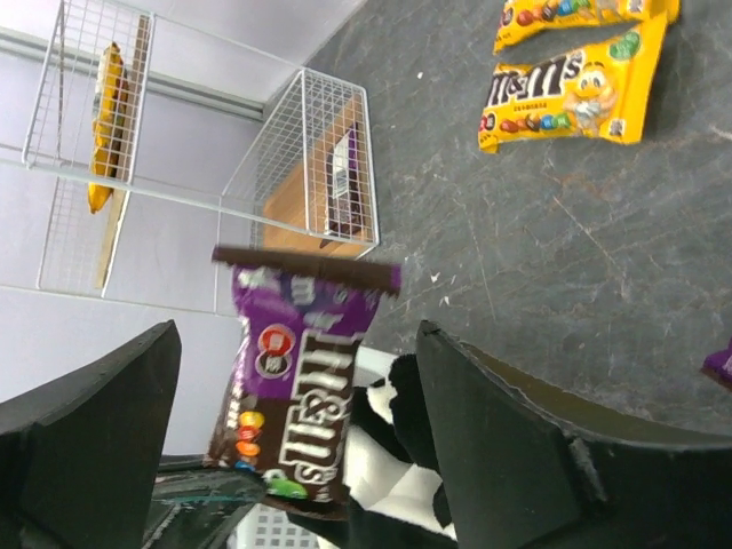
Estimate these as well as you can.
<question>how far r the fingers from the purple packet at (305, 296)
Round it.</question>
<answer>3 cm</answer>
